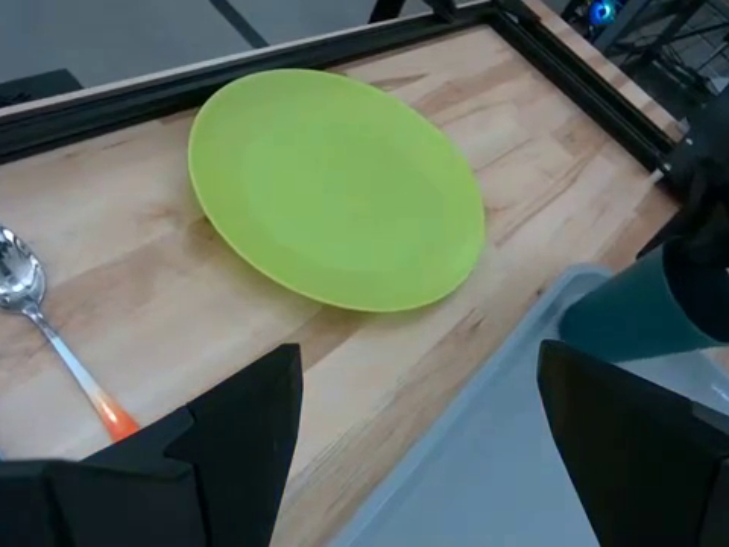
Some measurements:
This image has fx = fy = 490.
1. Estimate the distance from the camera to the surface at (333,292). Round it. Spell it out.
Thirty-four centimetres.
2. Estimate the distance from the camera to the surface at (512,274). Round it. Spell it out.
Forty-four centimetres.
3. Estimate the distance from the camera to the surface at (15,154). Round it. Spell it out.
Thirty-two centimetres.
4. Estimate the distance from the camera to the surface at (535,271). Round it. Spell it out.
Forty-five centimetres.
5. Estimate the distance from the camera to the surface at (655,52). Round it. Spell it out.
Two hundred forty-eight centimetres.
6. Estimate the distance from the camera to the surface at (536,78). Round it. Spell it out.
Sixty-five centimetres.
